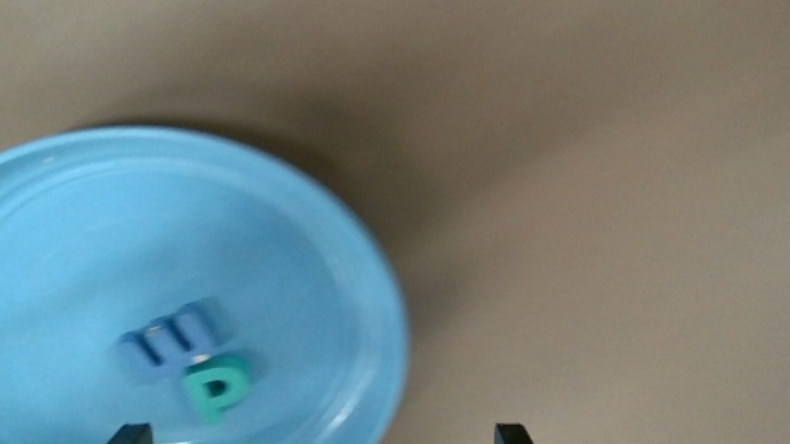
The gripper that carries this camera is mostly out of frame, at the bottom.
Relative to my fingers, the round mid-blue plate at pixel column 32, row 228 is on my left.
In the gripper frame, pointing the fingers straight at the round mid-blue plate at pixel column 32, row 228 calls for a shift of 11 centimetres left and 5 centimetres up.
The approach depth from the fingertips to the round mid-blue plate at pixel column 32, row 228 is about 5 centimetres.
